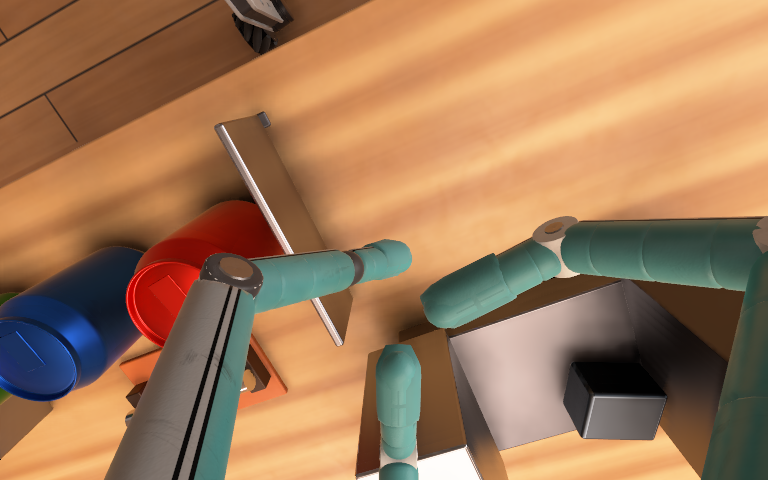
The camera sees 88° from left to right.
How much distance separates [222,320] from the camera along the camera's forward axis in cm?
7.9

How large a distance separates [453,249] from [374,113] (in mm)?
111

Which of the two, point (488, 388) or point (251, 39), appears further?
point (251, 39)

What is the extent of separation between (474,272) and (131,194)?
0.271 m

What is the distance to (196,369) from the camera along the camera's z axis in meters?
0.067

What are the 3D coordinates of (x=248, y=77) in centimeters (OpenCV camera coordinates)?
(-8.6, -10.4, 25.5)

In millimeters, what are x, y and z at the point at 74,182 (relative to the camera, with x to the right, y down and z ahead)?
(-220, -41, 284)

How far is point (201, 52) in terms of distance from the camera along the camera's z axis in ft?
3.146

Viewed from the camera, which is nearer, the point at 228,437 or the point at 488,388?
the point at 228,437

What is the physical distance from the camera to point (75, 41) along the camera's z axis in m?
0.959

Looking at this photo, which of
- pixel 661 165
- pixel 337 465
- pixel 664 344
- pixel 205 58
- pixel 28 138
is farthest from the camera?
pixel 28 138

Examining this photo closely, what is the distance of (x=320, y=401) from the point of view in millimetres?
350

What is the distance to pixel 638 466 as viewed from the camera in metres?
0.366

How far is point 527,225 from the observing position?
0.285 metres

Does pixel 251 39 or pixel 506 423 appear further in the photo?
pixel 251 39

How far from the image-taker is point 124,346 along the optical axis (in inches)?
9.97

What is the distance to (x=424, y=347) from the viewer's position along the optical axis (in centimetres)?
27.1

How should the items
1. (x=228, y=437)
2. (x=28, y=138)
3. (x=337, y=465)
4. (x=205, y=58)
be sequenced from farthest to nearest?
(x=28, y=138)
(x=205, y=58)
(x=337, y=465)
(x=228, y=437)

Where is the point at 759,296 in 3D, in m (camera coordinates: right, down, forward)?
(0.059, 0.009, 0.063)

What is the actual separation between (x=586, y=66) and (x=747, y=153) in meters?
0.125

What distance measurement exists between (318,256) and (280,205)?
12.7 cm

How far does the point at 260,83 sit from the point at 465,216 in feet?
0.535

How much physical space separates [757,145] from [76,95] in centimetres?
129.5
